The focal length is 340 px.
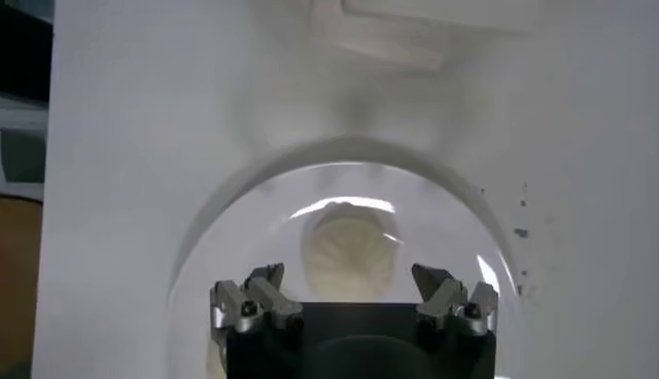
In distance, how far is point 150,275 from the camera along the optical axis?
30.5 cm

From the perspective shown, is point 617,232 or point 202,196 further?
point 617,232

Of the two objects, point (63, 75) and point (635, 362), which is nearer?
point (63, 75)

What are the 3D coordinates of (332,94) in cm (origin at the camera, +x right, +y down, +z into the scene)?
(-0.1, -9.2, 32.0)

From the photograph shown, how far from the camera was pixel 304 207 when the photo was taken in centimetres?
30.0

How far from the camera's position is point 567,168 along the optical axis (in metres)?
0.336

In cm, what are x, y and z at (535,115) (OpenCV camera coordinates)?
(20.3, -7.5, 33.5)

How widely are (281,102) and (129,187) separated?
0.160 meters

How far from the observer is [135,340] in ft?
0.993

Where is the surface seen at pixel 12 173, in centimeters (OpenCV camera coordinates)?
(-75.4, -4.1, 78.8)

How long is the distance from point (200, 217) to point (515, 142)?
1.024 feet

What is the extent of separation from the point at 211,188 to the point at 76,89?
0.152 m

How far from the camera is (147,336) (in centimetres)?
30.4

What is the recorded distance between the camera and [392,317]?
15.7 cm

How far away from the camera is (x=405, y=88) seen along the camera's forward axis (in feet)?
1.067

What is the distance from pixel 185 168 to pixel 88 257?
118mm

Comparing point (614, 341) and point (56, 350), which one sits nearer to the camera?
point (56, 350)

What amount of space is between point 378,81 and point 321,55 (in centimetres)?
6.0

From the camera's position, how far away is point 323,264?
27.6cm

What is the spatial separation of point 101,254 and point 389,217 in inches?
10.38

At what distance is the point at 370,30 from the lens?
1.062ft
